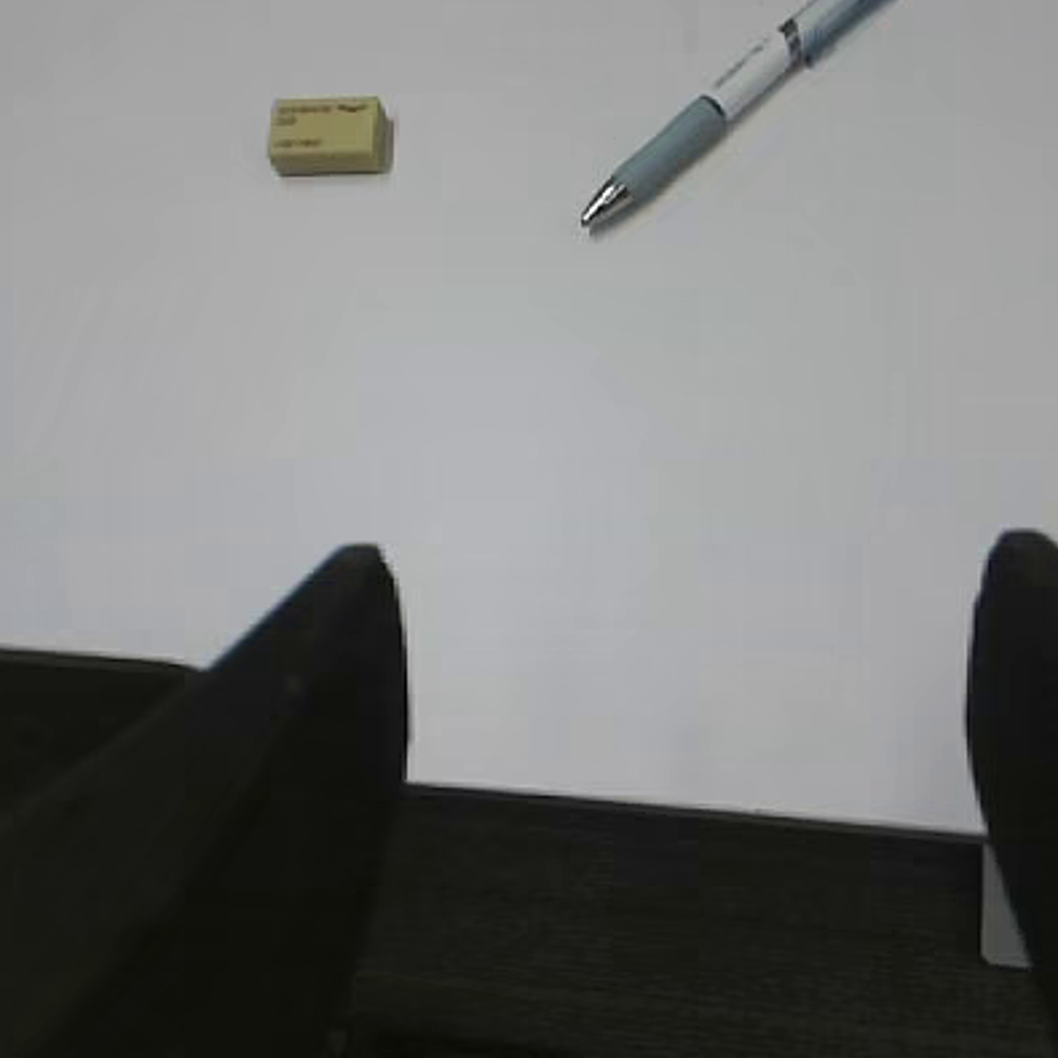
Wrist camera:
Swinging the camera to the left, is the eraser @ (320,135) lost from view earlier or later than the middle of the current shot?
Later

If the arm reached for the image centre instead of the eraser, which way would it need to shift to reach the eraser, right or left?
Left

